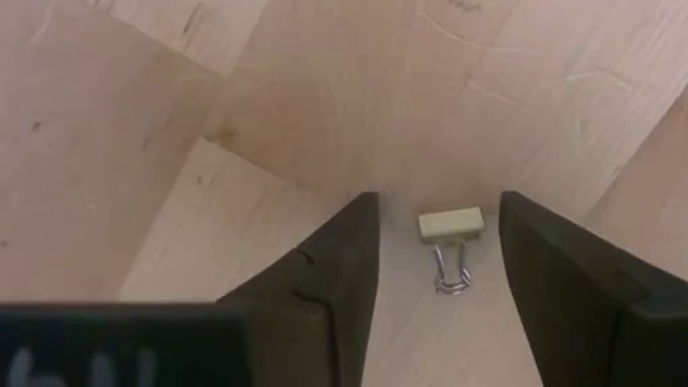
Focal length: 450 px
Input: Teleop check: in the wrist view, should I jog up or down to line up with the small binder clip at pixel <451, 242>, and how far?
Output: Down: 0.005 m
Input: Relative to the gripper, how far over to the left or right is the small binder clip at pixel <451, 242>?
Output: Right: 0.004 m
